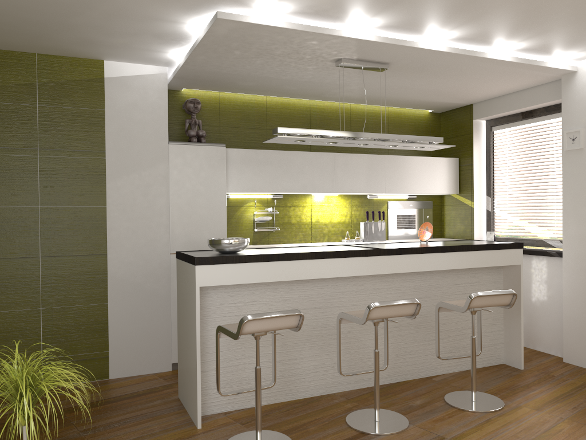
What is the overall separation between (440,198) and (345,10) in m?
3.61

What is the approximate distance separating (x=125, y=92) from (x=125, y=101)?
76 millimetres

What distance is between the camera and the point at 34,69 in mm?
4150

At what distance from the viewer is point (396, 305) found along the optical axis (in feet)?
10.5

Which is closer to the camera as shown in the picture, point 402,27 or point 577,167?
point 402,27

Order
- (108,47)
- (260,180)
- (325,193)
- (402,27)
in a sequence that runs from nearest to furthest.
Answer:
1. (402,27)
2. (108,47)
3. (260,180)
4. (325,193)

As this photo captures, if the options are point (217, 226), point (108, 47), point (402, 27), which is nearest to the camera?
point (402, 27)

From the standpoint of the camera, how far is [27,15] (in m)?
3.38

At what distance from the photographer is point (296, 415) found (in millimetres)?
3556

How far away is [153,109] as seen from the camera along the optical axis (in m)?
4.54

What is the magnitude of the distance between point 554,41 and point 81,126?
392 centimetres

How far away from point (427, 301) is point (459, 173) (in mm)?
2336

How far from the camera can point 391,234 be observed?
6.11 meters

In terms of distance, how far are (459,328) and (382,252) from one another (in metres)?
1.21

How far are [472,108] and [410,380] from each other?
10.8 ft

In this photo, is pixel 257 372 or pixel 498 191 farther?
pixel 498 191

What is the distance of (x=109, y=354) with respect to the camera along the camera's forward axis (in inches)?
173

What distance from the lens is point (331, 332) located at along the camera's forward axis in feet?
13.1

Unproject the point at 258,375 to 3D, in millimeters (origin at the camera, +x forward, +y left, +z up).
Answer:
(3066, 209, -939)

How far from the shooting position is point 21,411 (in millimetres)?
2030

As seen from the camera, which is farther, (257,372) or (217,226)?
(217,226)

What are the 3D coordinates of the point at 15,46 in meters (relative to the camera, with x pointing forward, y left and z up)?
(3.98, 2.18, 1.36)

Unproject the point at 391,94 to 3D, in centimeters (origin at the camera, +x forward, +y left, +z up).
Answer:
(540, -105, 133)
